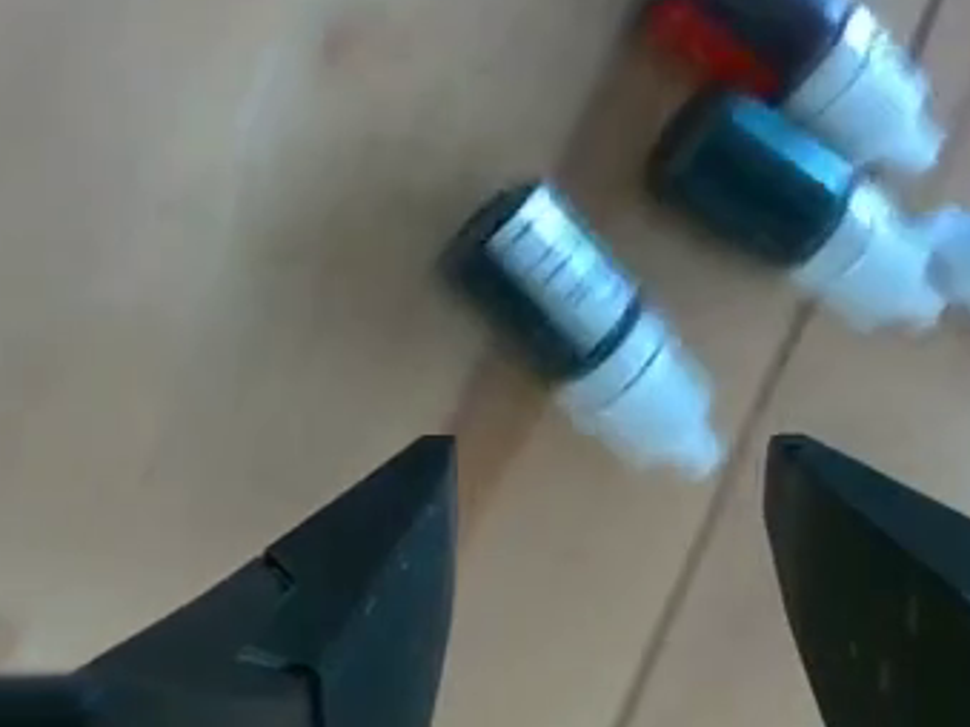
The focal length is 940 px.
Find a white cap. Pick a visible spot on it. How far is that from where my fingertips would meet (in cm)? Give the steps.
Where the fingertips would meet: pixel (636, 492), depth ≈ 10.9 cm
White cap: pixel (636, 402), depth ≈ 12.8 cm
Forward = object depth − fingertip depth = 12.8 − 10.9 = 1.9 cm
Right of the fingertips ≈ 0.2 cm
Down from the fingertips ≈ -0.9 cm
Distance = √(forward² + right² + down²) = √(1.9² + 0.2² + (-0.9)²) = 2.1 cm
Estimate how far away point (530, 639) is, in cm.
14.3
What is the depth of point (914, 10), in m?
0.145
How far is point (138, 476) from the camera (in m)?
0.128
